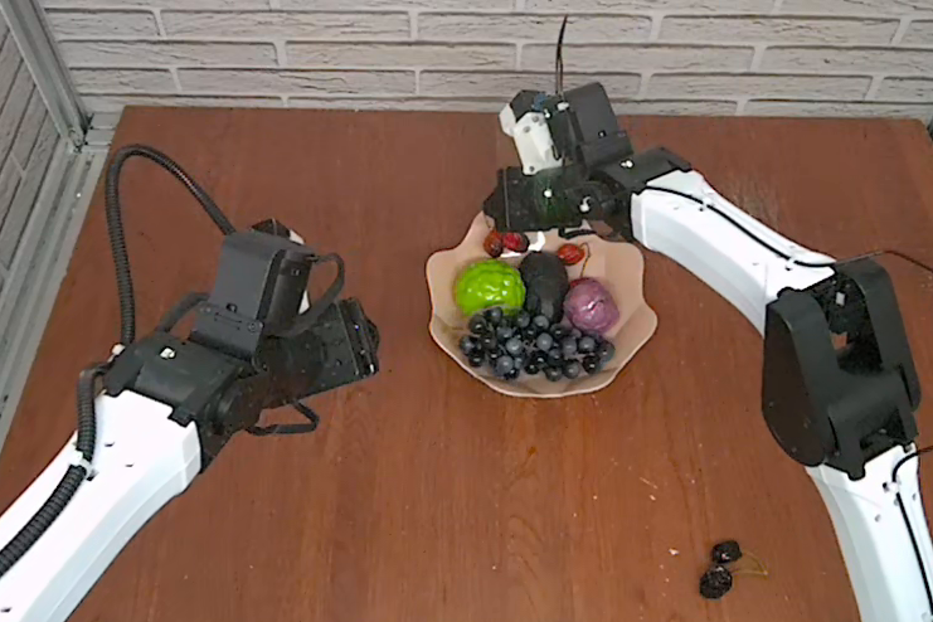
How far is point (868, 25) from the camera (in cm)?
117.3
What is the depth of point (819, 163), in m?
1.248
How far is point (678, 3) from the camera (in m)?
1.147
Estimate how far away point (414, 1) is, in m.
1.145
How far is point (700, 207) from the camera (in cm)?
73.1
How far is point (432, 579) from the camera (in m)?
0.859
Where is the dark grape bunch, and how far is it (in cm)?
(513, 345), 91.9 cm
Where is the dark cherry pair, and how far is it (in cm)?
(723, 554), 85.7 cm
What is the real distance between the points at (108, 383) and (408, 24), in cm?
72.1
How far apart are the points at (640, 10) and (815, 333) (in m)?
0.642
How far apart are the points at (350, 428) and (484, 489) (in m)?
0.154
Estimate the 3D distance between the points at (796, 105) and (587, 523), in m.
0.686
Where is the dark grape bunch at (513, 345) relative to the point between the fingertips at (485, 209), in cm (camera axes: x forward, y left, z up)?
-11.1, -2.6, -13.8
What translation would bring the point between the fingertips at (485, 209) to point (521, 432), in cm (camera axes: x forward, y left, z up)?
-7.6, -3.7, -23.4
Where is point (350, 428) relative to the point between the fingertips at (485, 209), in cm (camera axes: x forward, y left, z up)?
-7.3, 14.3, -23.0
